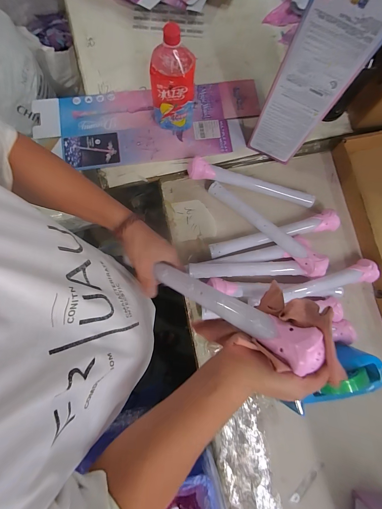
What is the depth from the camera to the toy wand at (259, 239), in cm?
59.1
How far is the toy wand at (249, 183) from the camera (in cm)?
59.9
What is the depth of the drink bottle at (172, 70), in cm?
52.9
